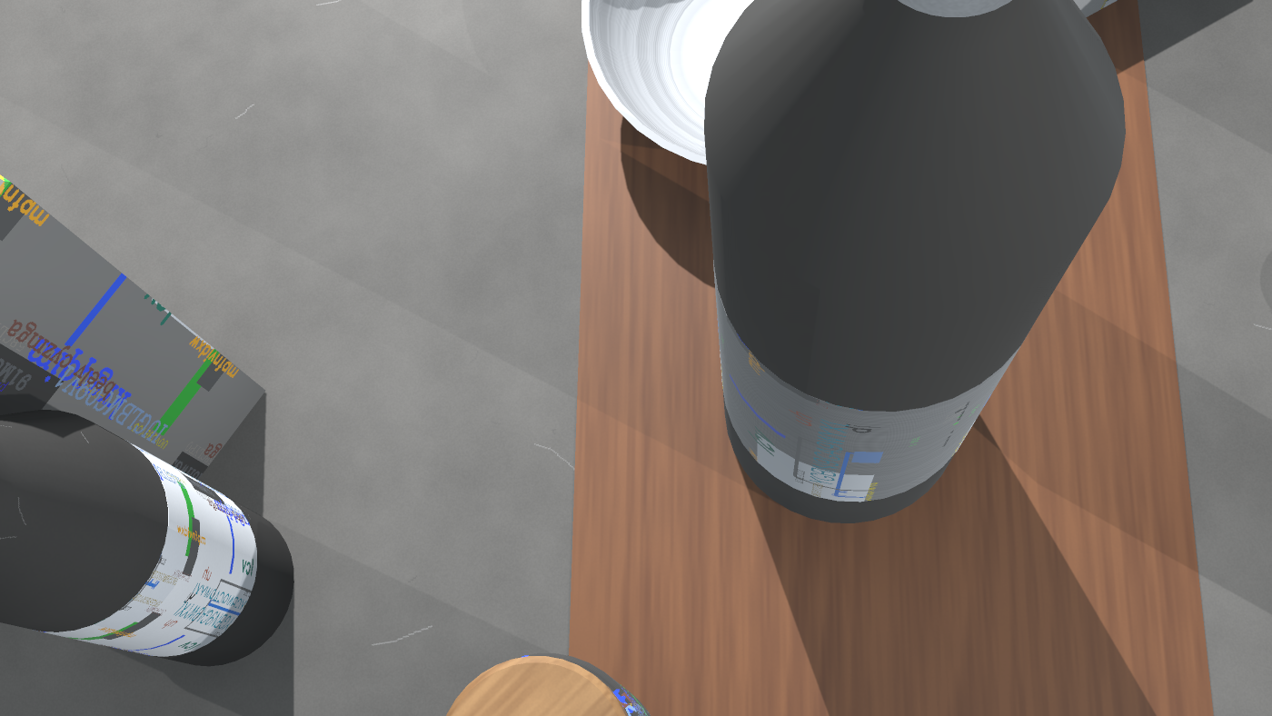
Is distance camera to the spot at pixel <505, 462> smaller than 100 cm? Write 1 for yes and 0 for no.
1
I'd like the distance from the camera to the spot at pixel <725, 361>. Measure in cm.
41.0 cm
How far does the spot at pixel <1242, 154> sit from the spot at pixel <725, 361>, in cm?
25.1 cm
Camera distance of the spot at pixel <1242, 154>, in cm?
52.6 cm
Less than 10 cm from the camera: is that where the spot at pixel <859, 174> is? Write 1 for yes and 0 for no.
0
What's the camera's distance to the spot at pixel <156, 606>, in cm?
40.7 cm
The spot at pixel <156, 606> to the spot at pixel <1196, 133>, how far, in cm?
41.6 cm
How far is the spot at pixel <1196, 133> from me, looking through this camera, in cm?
53.0 cm
